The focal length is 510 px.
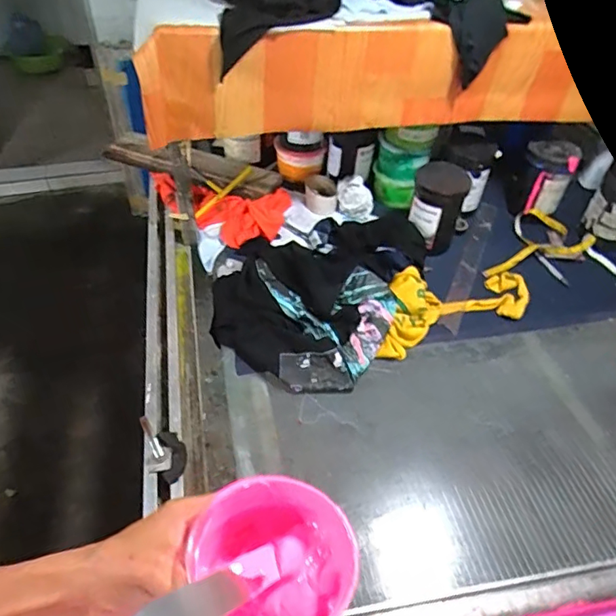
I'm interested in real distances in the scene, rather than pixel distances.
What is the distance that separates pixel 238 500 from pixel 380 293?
54.7 centimetres

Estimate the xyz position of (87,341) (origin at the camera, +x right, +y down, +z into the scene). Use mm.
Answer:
(-822, 123, 1887)

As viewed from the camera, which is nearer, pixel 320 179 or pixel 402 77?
pixel 402 77

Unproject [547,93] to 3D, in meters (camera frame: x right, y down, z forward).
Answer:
(0.459, -0.411, 0.970)

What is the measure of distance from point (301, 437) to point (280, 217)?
0.500 metres

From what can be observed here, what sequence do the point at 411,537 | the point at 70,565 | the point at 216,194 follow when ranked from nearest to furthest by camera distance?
the point at 70,565, the point at 411,537, the point at 216,194

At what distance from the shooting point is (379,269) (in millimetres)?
972

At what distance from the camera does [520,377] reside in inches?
33.26

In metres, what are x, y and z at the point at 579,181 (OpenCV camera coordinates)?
(0.663, -0.310, 1.236)

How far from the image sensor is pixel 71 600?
0.363 metres

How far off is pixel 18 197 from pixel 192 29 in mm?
1835

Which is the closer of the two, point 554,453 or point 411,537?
point 411,537

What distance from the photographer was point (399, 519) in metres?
0.674

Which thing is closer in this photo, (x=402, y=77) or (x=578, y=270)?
(x=402, y=77)

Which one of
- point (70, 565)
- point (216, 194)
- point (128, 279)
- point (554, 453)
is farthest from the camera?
point (128, 279)

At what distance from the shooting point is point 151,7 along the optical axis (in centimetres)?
95.3

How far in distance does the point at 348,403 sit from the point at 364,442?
67mm

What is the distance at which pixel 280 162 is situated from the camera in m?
1.215

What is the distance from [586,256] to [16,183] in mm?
2238

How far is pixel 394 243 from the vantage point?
99.5 cm

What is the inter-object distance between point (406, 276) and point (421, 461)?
337mm

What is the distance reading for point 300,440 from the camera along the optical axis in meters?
0.749

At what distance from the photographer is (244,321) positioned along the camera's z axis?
87.7 cm
